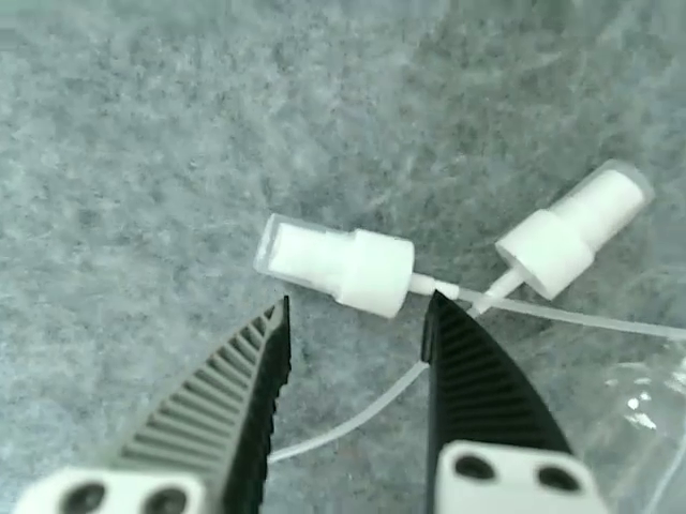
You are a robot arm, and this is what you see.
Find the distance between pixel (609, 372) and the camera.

About 16.1 centimetres.

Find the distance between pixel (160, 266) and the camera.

About 14.5 centimetres.

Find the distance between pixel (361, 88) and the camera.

About 13.3 centimetres.

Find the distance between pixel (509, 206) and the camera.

About 14.4 centimetres.

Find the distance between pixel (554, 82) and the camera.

About 13.6 centimetres.

